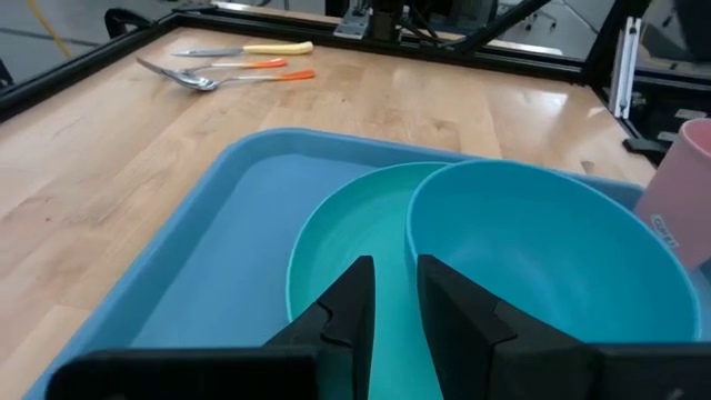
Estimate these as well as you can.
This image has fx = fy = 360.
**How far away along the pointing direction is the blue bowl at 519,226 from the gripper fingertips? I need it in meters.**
0.140 meters

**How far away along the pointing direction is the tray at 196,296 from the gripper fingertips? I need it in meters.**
0.108 meters

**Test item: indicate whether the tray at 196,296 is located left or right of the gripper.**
left

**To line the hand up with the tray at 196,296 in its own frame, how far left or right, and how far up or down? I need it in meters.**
left: 0.120 meters and down: 0.085 meters

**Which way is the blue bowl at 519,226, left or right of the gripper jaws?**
right

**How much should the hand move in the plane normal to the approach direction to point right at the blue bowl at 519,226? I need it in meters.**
right: 0.105 meters and down: 0.048 meters

